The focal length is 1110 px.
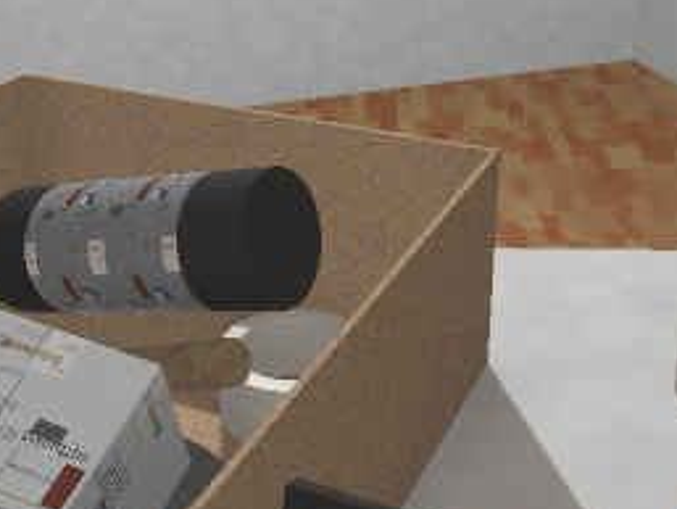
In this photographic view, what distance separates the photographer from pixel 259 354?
2.580 feet

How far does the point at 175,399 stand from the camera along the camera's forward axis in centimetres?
78.1

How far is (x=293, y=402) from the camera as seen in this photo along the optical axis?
0.496 metres

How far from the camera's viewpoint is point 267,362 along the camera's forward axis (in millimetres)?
794

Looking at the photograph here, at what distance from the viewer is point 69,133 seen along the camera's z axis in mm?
893

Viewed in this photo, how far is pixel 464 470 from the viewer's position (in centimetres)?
71.6

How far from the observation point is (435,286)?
664 millimetres

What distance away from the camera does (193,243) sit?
1.858 ft
